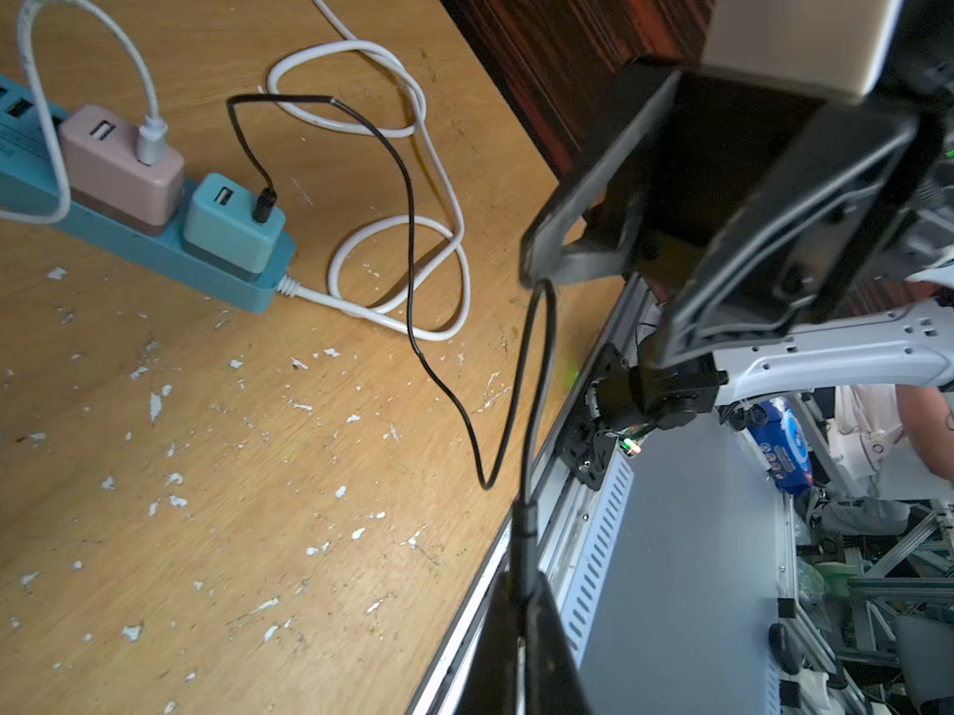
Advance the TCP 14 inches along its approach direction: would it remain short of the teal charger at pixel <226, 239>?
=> no
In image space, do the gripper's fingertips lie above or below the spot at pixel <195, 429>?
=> below
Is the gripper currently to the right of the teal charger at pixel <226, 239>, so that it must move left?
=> yes
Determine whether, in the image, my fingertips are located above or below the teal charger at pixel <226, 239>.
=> below
